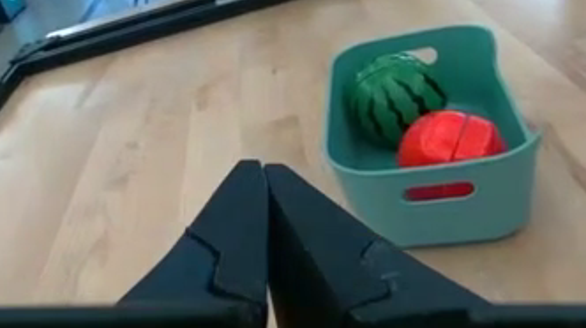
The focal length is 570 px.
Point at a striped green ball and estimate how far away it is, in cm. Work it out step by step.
Pixel: (394, 94)
Opposite edges: (356, 128), (427, 65)
Span in the image = √((427 − 356)² + (128 − 65)²) = 95 px
Actual span ≈ 5.9 cm
Distance = focal length × actual span / span in the image = 570 × 5.9 / 95 = 35.4 cm
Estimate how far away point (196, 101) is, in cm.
54.6
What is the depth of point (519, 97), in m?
0.388
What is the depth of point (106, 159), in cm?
49.6
